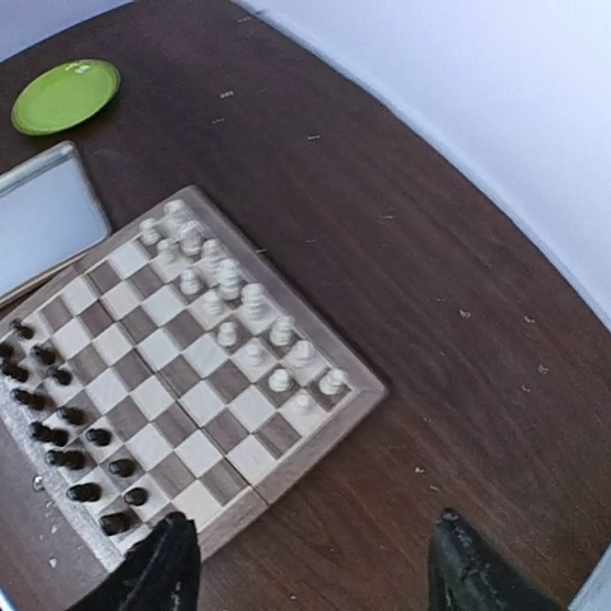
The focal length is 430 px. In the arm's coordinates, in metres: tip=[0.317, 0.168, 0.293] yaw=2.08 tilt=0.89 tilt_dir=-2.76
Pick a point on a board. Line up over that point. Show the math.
Board: at (217, 444)
Going straight down, the gripper lands at: (263, 513)
Gap right in the picture ≈ -0.039 m
Gap up in the picture ≈ 0.056 m
Picture right, in the arm's axes = (cos(yaw), sin(yaw)) = (cos(2.08), sin(2.08)) = (-0.487, 0.873)
Picture up, in the arm's axes = (-sin(yaw), cos(yaw)) = (-0.873, -0.487)
Move = gap right × picture right + gap up × picture up = -0.039 × (-0.487, 0.873) + 0.056 × (-0.873, -0.487) = (-0.030, -0.061) m
Target = tip + move = (0.317, 0.168) + (-0.030, -0.061) = (0.287, 0.107) m
Distance to move = √((-0.030)² + (-0.061)²) = 0.068 m
Already lined up (within 0.02 m)? 0.068 ≥ 0.02, so no
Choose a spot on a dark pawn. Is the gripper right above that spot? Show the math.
Dark pawn: at (84, 493)
Going straight down, the gripper lands at: (263, 513)
Gap right in the picture ≈ -0.146 m
Gap up in the picture ≈ 0.005 m
Picture right, in the arm's axes = (cos(yaw), sin(yaw)) = (cos(2.08), sin(2.08)) = (-0.487, 0.873)
Picture up, in the arm's axes = (-sin(yaw), cos(yaw)) = (-0.873, -0.487)
Move = gap right × picture right + gap up × picture up = -0.146 × (-0.487, 0.873) + 0.005 × (-0.873, -0.487) = (0.067, -0.130) m
Target = tip + move = (0.317, 0.168) + (0.067, -0.130) = (0.384, 0.038) m
Distance to move = √(0.067² + (-0.130)²) = 0.146 m
Lined up (within 0.02 m)? 0.146 ≥ 0.02, so no
